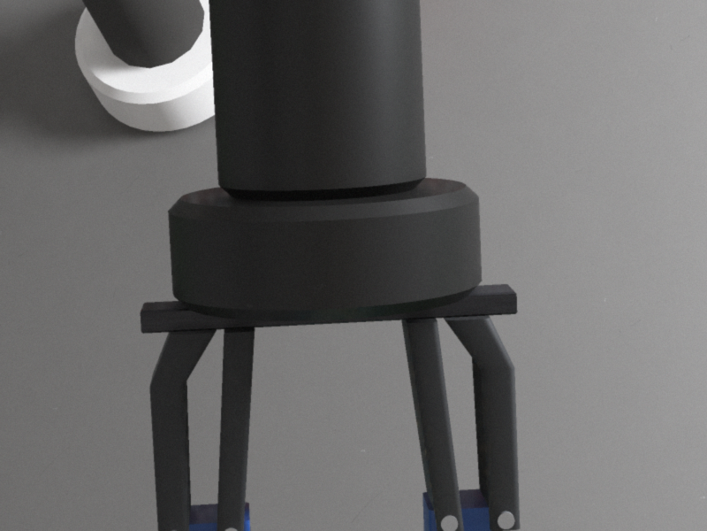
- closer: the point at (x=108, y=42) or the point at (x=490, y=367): The point at (x=490, y=367)
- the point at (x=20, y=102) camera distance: 40.1 in
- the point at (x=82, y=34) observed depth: 38.8 in
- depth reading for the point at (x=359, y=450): 34.9 in
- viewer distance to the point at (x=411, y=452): 34.7 in
